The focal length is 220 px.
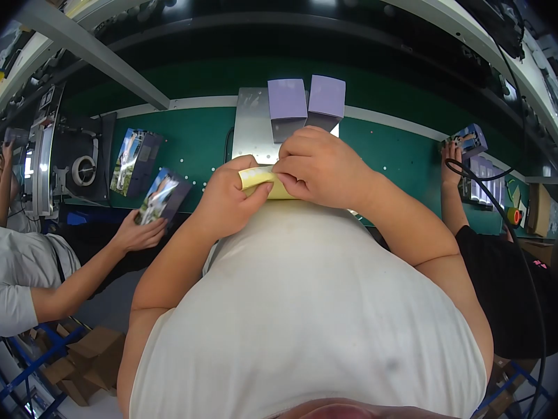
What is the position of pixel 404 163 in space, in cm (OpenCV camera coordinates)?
(41.1, -15.3, 60.9)

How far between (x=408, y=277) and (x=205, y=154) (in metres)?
0.603

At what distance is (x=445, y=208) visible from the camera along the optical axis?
486 millimetres

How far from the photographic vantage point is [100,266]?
379mm

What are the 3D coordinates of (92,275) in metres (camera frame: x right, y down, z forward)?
(-0.469, 0.160, 0.367)

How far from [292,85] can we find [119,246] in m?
0.535

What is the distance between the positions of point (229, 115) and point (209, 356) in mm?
641

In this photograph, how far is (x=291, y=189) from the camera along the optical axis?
0.270 meters

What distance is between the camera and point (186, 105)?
599mm

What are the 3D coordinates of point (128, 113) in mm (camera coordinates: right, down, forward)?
(-539, -353, 577)

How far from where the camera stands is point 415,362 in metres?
0.127

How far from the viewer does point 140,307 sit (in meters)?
0.276

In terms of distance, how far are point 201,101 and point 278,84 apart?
39.4 centimetres

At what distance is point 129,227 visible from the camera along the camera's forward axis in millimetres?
451

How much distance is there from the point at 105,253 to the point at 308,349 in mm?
523

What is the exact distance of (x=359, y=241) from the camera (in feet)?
0.933

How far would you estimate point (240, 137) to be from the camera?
52.8cm
